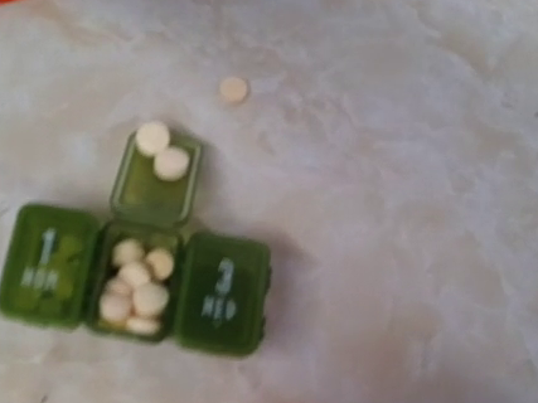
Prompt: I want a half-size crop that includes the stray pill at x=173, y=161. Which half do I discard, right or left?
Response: right

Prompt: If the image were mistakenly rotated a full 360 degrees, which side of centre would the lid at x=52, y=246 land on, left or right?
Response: left

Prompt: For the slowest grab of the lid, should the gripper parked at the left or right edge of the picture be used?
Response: right

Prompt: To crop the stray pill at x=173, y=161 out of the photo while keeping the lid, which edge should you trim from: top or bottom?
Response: top

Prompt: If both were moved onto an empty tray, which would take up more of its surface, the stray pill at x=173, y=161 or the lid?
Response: the lid

